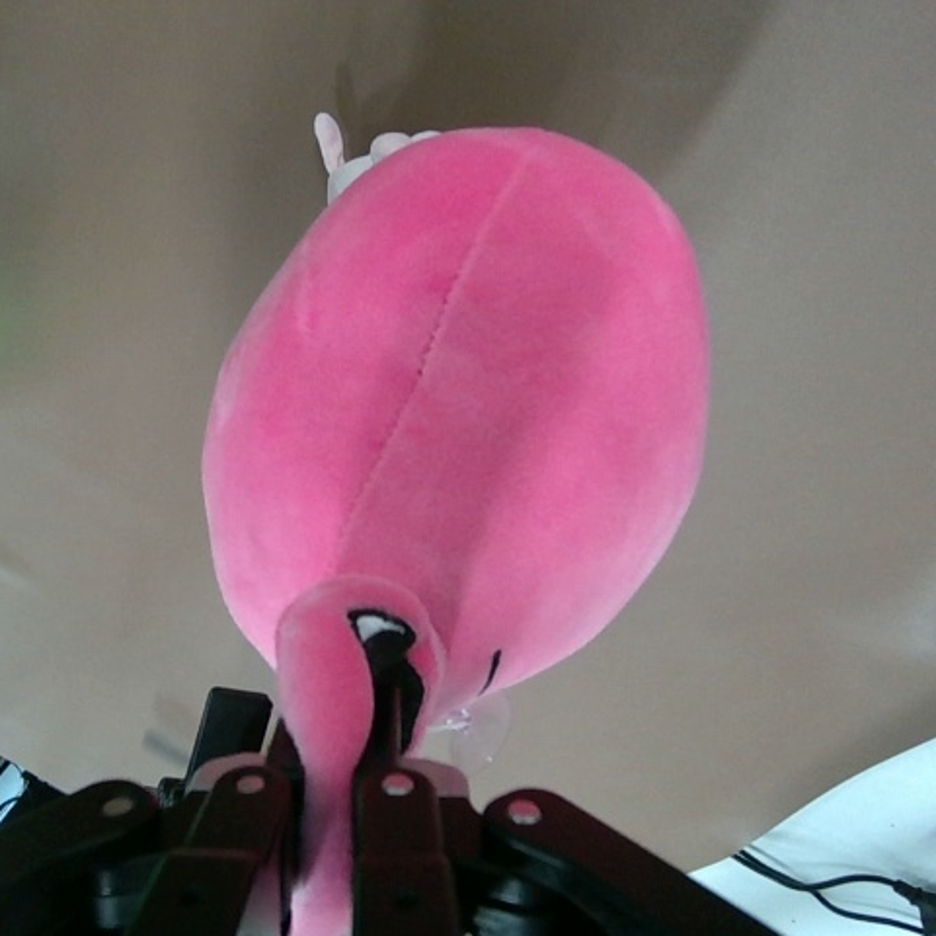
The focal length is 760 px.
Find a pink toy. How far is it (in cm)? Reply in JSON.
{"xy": [455, 433], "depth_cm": 18.1}
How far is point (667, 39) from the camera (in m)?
0.385
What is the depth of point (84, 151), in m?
0.546
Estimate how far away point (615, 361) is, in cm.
19.1
